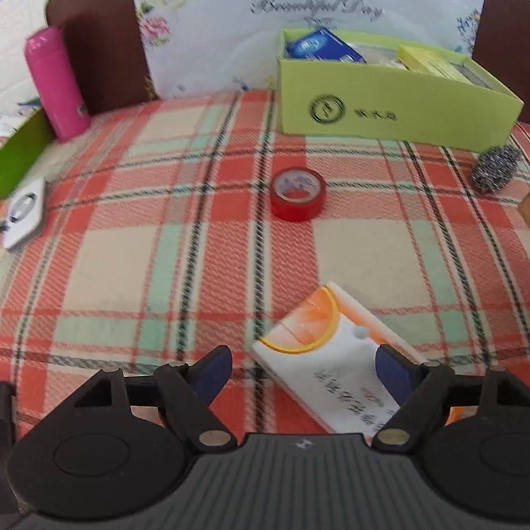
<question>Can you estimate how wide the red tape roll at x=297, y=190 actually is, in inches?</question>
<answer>1.7 inches.</answer>
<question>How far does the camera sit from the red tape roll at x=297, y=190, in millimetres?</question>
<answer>232 millimetres.</answer>
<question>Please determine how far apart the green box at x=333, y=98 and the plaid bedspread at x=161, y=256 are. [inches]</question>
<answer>8.4 inches.</answer>
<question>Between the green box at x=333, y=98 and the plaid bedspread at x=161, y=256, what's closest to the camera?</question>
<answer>The plaid bedspread.</answer>
